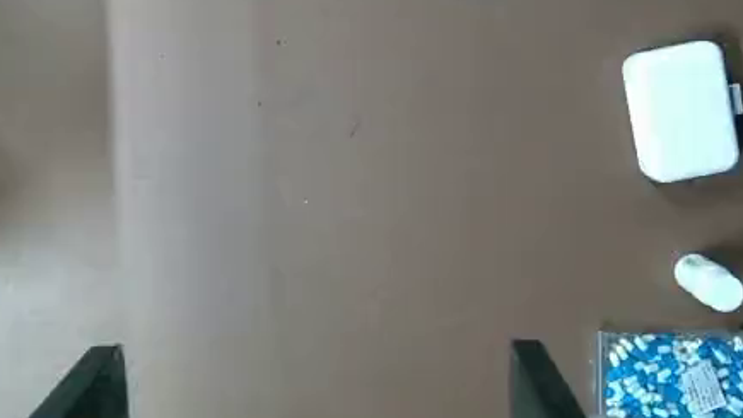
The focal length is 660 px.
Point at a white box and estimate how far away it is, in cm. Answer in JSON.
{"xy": [682, 110], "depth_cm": 53.1}
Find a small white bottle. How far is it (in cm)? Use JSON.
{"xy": [711, 284], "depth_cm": 52.3}
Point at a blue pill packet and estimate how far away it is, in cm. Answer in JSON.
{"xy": [677, 376], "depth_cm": 56.7}
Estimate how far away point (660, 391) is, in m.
0.57
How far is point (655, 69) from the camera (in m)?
0.53
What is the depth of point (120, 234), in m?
0.59
